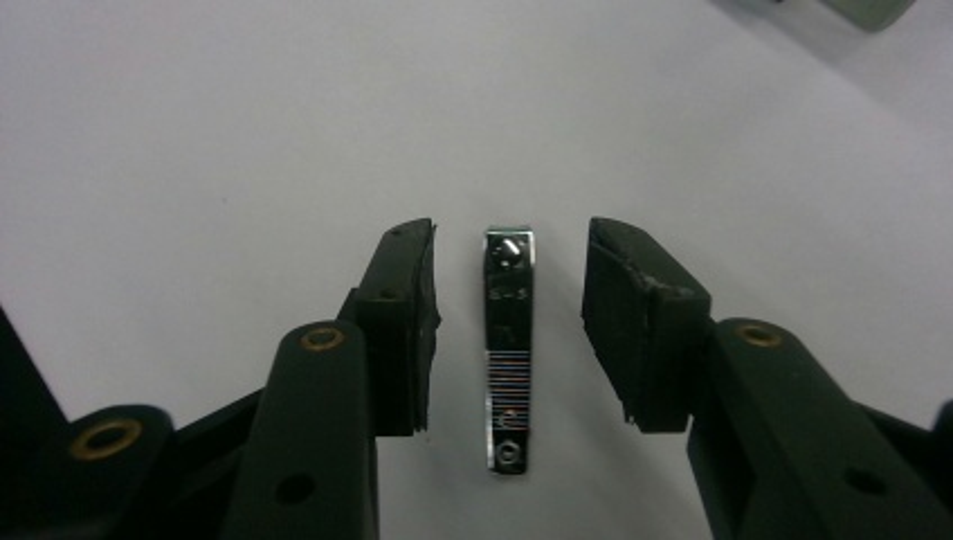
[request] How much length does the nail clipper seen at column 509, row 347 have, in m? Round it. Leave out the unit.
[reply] 0.06
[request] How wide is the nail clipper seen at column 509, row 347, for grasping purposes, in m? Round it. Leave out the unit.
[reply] 0.01
